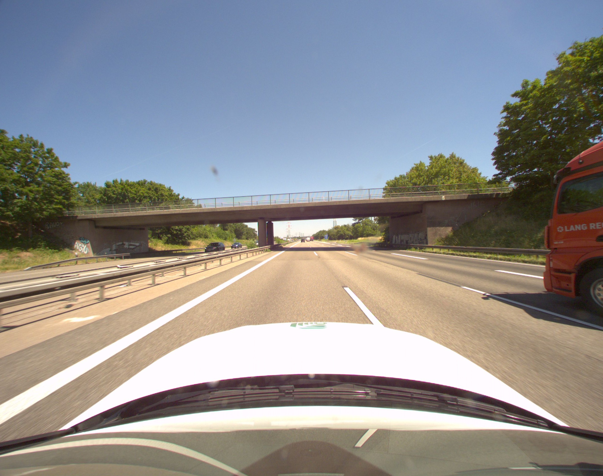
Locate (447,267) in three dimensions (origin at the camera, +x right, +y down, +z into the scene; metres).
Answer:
(7.27, 1.58, 11.62)

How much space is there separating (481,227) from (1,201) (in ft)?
167

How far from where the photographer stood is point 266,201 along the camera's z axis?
96.4ft

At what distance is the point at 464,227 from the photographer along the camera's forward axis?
26.5 m

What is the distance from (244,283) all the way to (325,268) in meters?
5.24

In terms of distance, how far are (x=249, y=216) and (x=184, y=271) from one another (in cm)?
2043

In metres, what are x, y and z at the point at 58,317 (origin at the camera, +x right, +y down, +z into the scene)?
(-5.02, 1.62, 4.57)

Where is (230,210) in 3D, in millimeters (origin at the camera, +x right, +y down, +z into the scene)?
(-9871, -3375, 29536)

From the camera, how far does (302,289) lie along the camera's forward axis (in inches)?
270

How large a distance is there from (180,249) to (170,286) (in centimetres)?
5196

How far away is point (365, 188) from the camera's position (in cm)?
2785

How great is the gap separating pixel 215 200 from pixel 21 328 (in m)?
27.4

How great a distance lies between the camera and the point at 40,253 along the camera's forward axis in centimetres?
2757

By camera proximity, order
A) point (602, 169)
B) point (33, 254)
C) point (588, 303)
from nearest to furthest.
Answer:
1. point (602, 169)
2. point (588, 303)
3. point (33, 254)

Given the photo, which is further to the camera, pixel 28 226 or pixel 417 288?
pixel 28 226

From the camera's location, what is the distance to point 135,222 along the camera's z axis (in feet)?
108

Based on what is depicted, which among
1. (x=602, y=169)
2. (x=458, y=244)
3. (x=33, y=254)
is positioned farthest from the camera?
(x=33, y=254)

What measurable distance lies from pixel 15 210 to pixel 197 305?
35841mm

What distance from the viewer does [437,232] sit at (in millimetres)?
27405

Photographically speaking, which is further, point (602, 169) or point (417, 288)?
point (417, 288)

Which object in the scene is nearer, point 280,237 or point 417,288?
point 417,288

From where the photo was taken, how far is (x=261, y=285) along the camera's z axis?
298 inches

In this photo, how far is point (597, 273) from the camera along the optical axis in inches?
176
